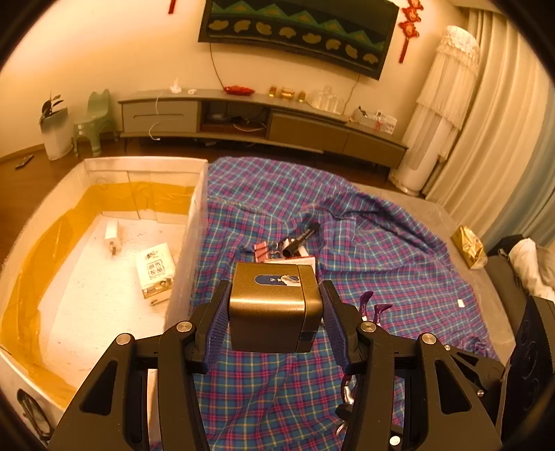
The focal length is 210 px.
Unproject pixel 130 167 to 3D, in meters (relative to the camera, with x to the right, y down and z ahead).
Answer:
(-0.208, -0.091, 0.250)

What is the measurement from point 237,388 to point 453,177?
7.066 feet

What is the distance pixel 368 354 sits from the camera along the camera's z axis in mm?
62

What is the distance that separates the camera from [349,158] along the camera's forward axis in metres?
1.821

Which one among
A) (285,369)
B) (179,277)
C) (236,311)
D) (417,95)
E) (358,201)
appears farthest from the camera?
(417,95)

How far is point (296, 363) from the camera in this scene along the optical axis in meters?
0.218

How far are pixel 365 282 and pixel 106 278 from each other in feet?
1.311

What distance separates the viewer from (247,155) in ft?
5.001

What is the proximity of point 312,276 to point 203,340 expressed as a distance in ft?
0.249

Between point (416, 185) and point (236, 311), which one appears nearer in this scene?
point (236, 311)

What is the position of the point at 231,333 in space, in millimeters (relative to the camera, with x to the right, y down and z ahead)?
(-24, 59, 110)

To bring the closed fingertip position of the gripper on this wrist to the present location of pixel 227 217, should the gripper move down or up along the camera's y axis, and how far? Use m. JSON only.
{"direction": "up", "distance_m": 0.056}

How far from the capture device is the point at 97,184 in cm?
25.8

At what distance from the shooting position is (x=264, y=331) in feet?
0.356

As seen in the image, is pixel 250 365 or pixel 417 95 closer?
pixel 250 365

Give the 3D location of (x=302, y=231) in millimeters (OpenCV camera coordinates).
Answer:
(48, 1, 357)

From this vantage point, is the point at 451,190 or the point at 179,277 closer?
the point at 179,277

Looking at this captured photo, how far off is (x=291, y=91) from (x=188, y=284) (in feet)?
5.570

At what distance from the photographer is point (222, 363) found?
0.200m

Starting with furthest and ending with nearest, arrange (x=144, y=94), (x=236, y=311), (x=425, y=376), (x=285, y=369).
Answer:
(x=144, y=94)
(x=285, y=369)
(x=236, y=311)
(x=425, y=376)

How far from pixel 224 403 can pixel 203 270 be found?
17.8 centimetres

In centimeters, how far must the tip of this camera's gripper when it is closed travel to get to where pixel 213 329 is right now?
5.7

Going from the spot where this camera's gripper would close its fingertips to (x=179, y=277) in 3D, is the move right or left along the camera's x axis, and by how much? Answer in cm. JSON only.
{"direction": "left", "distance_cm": 7.3}

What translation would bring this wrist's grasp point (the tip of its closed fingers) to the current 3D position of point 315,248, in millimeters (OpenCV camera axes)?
(69, -4, 222)

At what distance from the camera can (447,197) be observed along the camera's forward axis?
1.472m

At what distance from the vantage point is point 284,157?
158.9cm
